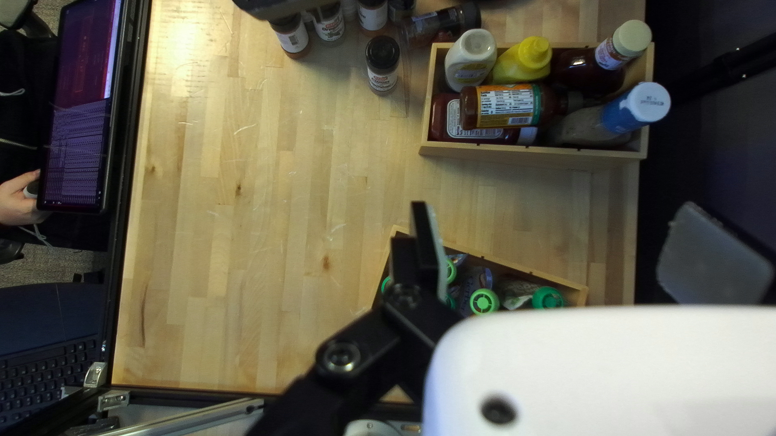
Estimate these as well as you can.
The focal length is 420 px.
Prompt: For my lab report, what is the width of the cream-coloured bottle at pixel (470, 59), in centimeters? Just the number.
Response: 5.7

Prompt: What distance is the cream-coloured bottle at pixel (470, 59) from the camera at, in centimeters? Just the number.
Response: 50.5

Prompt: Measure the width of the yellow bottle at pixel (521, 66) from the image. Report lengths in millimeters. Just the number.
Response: 46

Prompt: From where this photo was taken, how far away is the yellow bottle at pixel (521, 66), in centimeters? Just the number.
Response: 51.1

